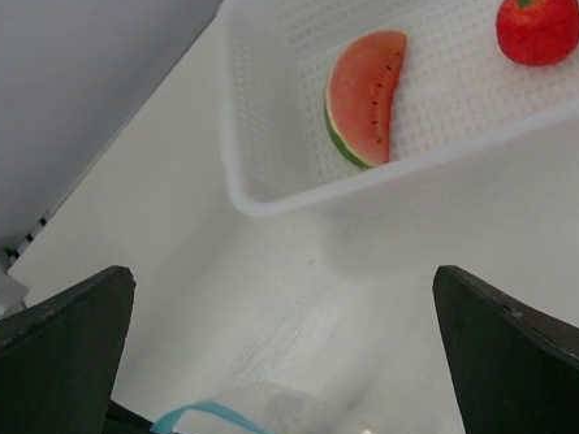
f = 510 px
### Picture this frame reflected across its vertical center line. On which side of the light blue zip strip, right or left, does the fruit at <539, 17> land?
left

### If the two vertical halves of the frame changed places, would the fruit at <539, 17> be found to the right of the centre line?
no

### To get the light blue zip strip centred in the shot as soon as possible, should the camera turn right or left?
left

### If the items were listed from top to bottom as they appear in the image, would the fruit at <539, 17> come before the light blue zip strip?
yes

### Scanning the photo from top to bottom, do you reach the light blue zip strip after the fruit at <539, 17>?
yes

